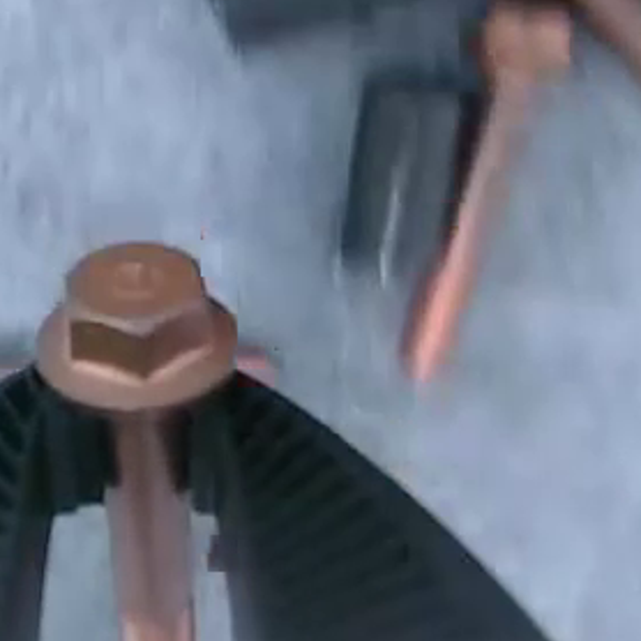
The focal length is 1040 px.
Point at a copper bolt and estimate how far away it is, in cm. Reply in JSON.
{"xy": [526, 35], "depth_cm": 17.3}
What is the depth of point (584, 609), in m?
0.233
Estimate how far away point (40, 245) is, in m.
0.192
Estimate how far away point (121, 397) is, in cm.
11.5
